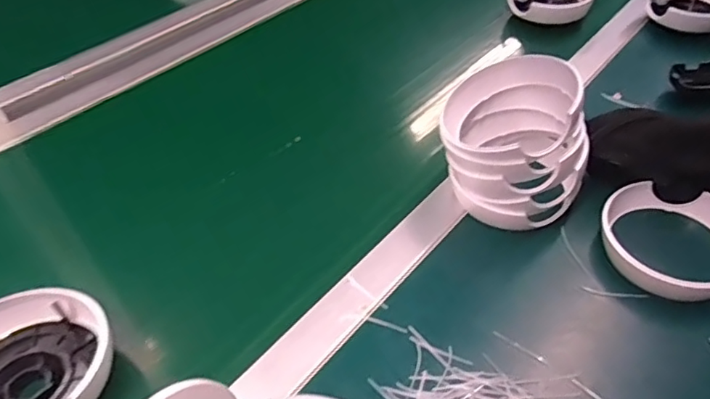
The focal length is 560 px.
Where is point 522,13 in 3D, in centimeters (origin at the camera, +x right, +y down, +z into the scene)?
(22.7, -24.9, 73.3)

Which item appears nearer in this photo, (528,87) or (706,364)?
(706,364)

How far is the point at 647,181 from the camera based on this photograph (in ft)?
1.55

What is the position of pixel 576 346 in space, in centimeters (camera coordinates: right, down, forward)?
(16.2, 10.7, 38.8)

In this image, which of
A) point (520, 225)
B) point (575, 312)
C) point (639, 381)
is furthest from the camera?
point (520, 225)

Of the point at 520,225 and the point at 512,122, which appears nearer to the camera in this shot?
the point at 520,225

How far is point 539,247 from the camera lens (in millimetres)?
469

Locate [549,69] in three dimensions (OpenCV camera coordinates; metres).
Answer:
(0.166, -0.110, 0.458)

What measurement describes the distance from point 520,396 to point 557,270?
0.413 ft

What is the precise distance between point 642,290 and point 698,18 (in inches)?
17.07

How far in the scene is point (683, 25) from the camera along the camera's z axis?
68.1 centimetres

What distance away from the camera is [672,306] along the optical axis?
15.90 inches

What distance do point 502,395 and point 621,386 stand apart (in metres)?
0.08

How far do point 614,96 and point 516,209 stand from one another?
25.7cm

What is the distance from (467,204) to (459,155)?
5.7cm

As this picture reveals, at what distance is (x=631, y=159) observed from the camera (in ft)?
1.54

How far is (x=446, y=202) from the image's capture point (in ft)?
1.71

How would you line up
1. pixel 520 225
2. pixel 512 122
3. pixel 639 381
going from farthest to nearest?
pixel 512 122 > pixel 520 225 > pixel 639 381

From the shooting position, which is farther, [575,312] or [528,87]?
[528,87]

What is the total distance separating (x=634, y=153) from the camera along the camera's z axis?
1.528 feet

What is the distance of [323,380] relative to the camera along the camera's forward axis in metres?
0.39

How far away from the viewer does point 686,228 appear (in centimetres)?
47.2

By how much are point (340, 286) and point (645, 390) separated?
235 mm
